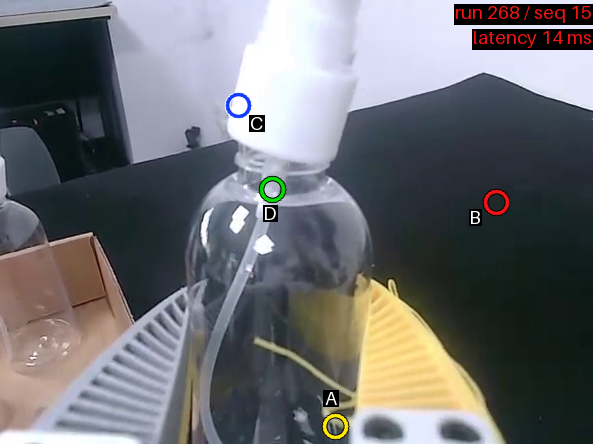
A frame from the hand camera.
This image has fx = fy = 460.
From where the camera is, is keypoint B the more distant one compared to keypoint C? Yes
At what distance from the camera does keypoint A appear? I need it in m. 0.102 m
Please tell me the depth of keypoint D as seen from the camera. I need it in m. 0.089 m
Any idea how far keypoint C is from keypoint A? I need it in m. 0.071 m
